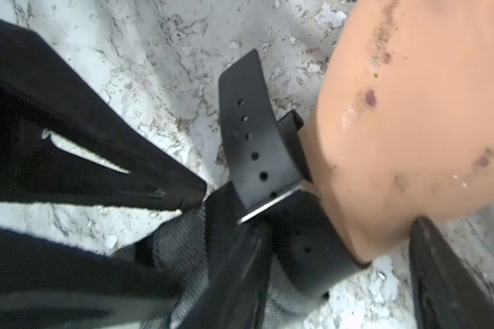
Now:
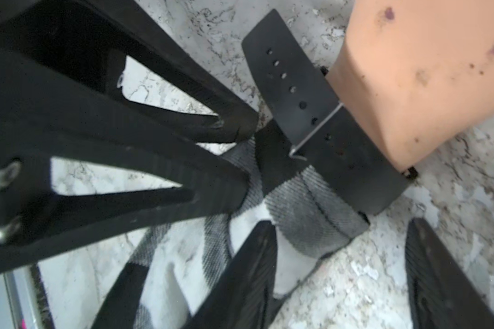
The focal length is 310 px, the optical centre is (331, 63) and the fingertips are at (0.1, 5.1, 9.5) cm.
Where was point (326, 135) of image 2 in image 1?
[284, 209]
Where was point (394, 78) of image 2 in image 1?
[370, 177]
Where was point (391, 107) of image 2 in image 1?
[363, 209]
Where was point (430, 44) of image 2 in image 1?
[413, 142]
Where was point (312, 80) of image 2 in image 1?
[278, 150]
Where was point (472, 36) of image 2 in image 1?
[458, 138]
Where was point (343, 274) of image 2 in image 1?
out of view
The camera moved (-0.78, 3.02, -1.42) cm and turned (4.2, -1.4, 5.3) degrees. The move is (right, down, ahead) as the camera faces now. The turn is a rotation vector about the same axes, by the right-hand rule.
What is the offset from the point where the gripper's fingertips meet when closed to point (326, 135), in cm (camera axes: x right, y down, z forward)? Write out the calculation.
Match in image 1: (284, 209)
Lens distortion: small
Corrected for the turn = (284, 209) rotated by (-4.2, 1.4, -5.3) degrees = (305, 241)
Shift in y = 241 - 135 = 106 px
Pixels from centre = 241 - 63 = 178 px
Depth = (focal length * move down - pixels from centre * move ahead) / shift = (310 * 3.02 - 178 * (-1.42)) / 106 = (936.2 - (-252.76)) / 106 = 1188.96 / 106 = 11.2 cm
Right of the camera ~ -0.2 cm
Down from the camera ~ 2.4 cm
From the fingertips = (right, down, depth) - fingertips = (-0.2, 2.4, 11.2) - (0.1, 5.1, 9.5) = (-0.3, -2.7, 1.7) cm
Between the fingers? no
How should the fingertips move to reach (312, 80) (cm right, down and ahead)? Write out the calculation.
Match in image 1: (278, 150)
Lens distortion: small
Corrected for the turn = (278, 150) rotated by (-4.2, 1.4, -5.3) degrees = (294, 179)
Shift in y = 179 - 80 = 99 px
Pixels from centre = 179 - 63 = 116 px
Depth = (focal length * move down - pixels from centre * move ahead) / shift = (310 * 3.02 - 116 * (-1.42)) / 99 = (936.2 - (-164.72)) / 99 = 1100.92 / 99 = 11.1 cm
Right of the camera = (x - centre x) * depth / focal length = (312 - 331) * 11.1 / 310 = -0.7 cm
Down from the camera = (y - centre y) * depth / focal length = (80 - 63) * 11.1 / 310 = 0.6 cm
From the fingertips = (right, down, depth) - fingertips = (-0.7, 0.6, 11.1) - (0.1, 5.1, 9.5) = (-0.8, -4.5, 1.6) cm
Between the fingers? no
